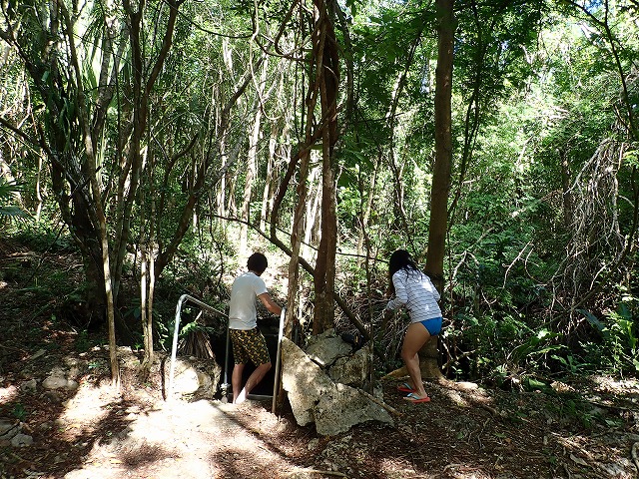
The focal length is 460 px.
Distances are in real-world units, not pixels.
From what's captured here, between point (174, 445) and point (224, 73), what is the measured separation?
31.1ft

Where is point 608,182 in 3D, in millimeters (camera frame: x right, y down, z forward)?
(3845, -764, 6062)

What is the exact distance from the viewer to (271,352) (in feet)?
20.8

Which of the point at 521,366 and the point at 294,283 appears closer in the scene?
the point at 294,283

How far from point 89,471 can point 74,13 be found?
413 cm

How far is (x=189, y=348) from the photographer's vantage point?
18.2 feet

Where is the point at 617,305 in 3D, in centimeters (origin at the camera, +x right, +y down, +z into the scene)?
(409, 91, 625)

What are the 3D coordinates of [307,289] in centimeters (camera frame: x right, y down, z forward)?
(-23, 94, 845)

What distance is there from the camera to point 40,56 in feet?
15.8

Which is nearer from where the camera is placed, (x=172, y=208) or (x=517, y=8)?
(x=517, y=8)

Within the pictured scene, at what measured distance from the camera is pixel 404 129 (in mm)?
10258

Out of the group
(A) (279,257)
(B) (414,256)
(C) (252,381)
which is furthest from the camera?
(A) (279,257)

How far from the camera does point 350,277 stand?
8648 millimetres

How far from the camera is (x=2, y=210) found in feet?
12.8

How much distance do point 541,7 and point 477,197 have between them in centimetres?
410

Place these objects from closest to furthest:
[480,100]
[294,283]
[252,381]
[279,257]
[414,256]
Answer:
[294,283] → [252,381] → [480,100] → [414,256] → [279,257]

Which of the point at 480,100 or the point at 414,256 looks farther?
the point at 414,256

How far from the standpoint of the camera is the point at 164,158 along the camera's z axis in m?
5.95

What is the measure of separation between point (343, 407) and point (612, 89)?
7.39m

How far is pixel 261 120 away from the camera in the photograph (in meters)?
14.2

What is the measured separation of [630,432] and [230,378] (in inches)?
155

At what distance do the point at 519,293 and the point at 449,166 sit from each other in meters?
3.57

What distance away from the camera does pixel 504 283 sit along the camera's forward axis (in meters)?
6.50
